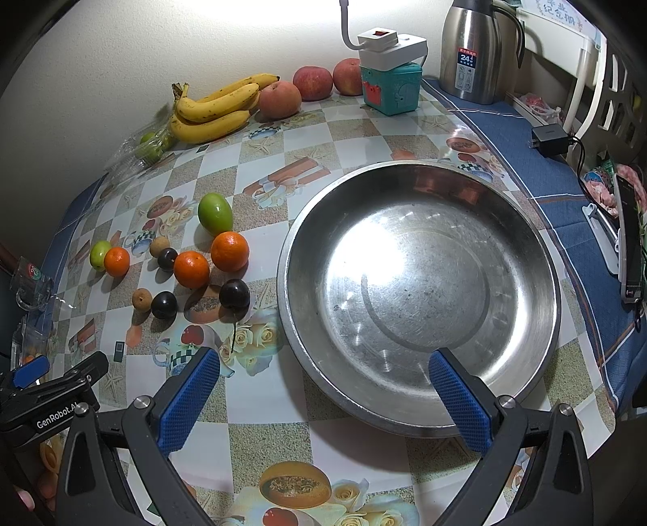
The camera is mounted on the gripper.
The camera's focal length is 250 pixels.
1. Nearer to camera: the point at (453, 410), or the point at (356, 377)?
the point at (453, 410)
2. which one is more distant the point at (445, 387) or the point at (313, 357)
the point at (313, 357)
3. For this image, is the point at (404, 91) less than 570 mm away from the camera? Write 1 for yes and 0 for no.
1
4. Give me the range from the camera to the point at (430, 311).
around 184 mm
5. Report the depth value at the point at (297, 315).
around 170 mm
